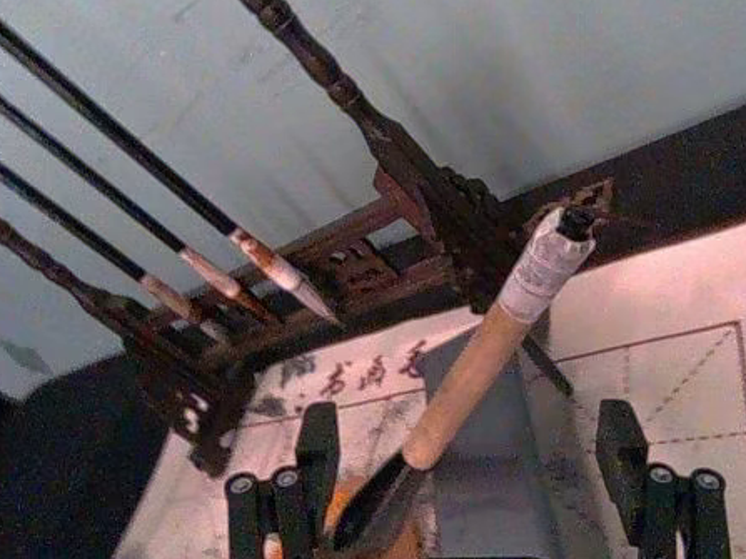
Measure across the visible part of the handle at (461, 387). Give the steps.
True size ≈ 1.3 cm
Edge pixels: (446, 377), (480, 400)
Size in the image = √((480 − 446)² + (400 − 377)²) = 41 px
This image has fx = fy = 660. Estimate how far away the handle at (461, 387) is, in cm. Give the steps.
Distance = focal length × true size ÷ size in the image = 660 × 1.3 ÷ 41 = 20.9 cm
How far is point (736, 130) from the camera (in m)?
0.356
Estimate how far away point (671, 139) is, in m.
0.385
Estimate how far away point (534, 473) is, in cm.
21.7
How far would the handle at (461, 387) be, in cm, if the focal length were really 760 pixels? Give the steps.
Distance = focal length × true size ÷ size in the image = 760 × 1.3 ÷ 41 = 24.1 cm
